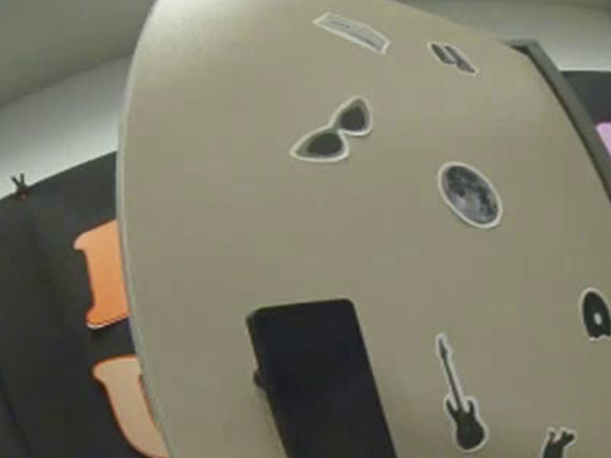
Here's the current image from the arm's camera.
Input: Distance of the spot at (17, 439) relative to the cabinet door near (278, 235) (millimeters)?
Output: 996 mm
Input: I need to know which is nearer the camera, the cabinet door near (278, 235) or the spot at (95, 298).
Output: The cabinet door near (278, 235)
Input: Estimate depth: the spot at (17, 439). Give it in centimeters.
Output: 78.5 cm
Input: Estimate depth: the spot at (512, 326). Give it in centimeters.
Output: 17.8 cm
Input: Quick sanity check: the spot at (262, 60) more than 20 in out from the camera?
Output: No
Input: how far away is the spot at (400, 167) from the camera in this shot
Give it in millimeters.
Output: 188 mm
